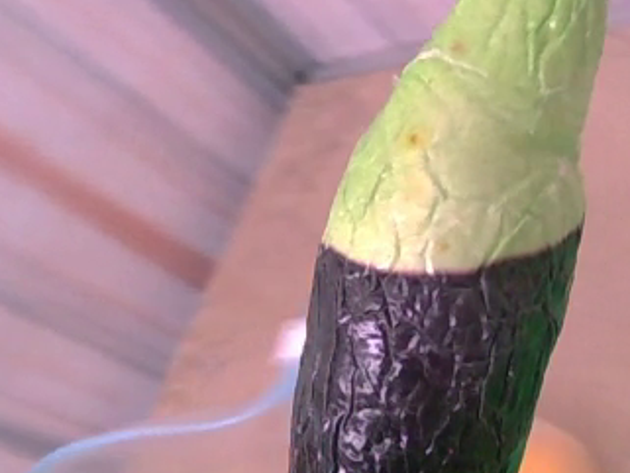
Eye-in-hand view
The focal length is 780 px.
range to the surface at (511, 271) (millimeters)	71
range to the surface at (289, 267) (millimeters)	716
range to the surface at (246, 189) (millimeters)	896
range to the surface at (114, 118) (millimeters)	794
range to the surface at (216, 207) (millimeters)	873
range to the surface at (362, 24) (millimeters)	805
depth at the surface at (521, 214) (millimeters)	72
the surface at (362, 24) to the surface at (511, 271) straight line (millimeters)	767
